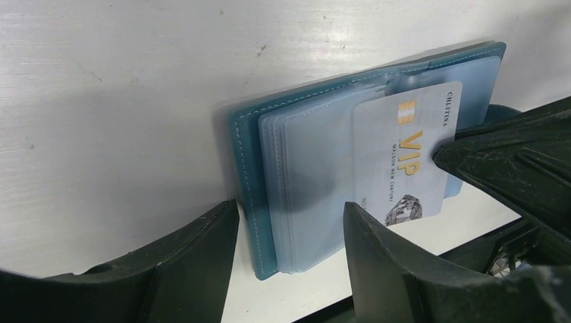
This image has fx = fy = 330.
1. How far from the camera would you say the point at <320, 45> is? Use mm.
130 millimetres
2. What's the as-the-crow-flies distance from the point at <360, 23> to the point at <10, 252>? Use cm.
15.4 centimetres
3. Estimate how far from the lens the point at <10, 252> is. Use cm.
11.7 centimetres
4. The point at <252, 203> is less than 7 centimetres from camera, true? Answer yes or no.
No
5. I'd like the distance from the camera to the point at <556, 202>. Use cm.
14.6 centimetres
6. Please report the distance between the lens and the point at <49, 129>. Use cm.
10.3 centimetres
